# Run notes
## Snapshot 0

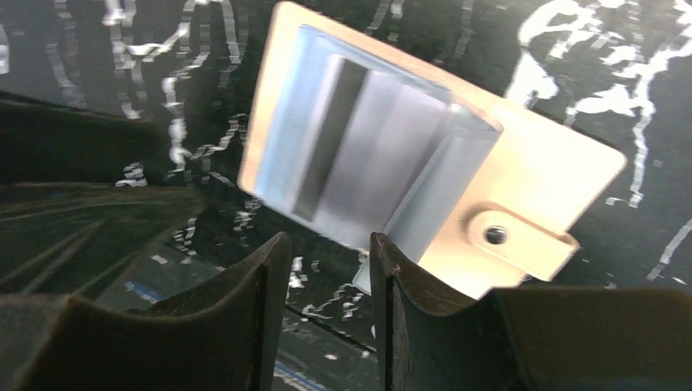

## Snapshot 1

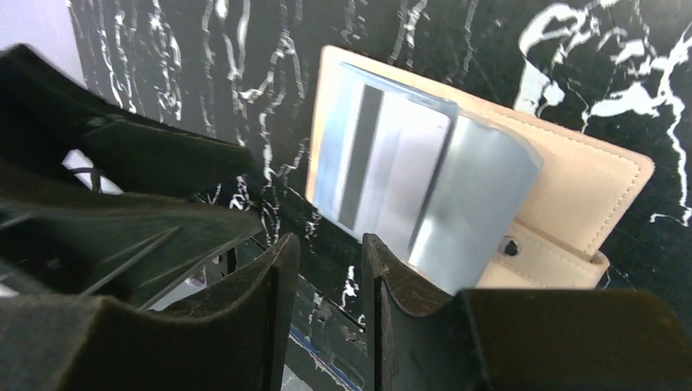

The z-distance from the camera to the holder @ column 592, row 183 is 13 centimeters.
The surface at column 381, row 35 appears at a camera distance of 18 centimeters.
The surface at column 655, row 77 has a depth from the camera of 12 centimeters.
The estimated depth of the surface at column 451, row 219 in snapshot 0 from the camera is 17 centimeters.
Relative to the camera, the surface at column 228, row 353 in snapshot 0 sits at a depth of 7 centimeters.
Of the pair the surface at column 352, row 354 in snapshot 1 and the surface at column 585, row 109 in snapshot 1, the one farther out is the surface at column 352, row 354 in snapshot 1.
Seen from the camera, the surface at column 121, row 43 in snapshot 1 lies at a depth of 38 centimeters.
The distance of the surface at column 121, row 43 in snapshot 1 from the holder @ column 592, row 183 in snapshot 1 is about 45 centimeters.
